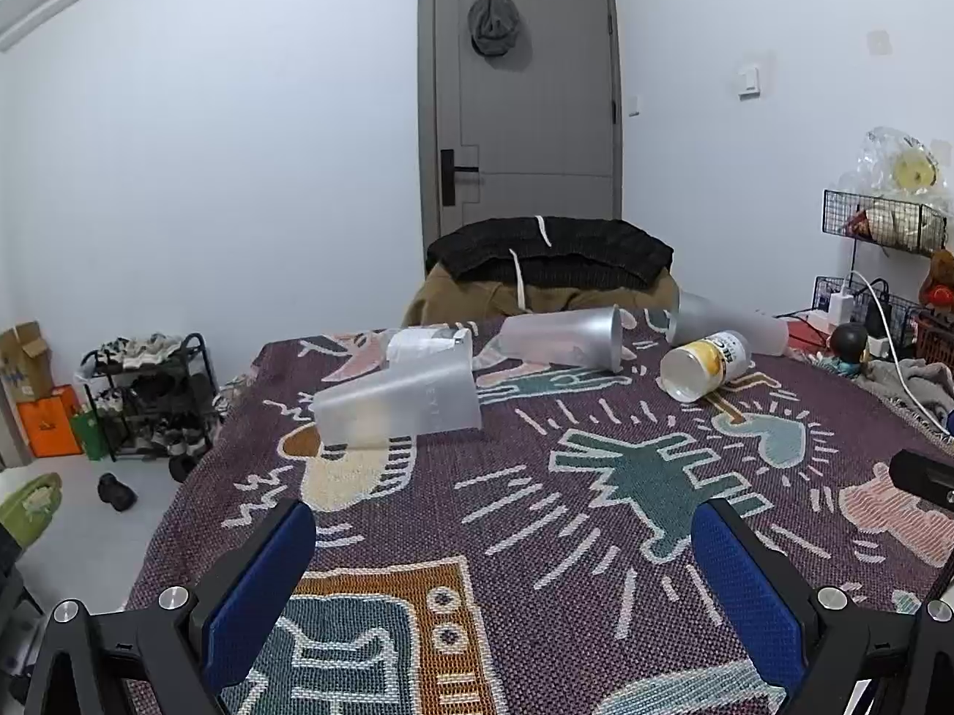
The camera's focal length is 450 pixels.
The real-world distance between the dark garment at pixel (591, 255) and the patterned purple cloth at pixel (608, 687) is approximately seventy-eight centimetres.
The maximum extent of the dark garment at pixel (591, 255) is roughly forty-seven centimetres.
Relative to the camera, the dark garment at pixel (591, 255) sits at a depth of eighty-five centimetres.
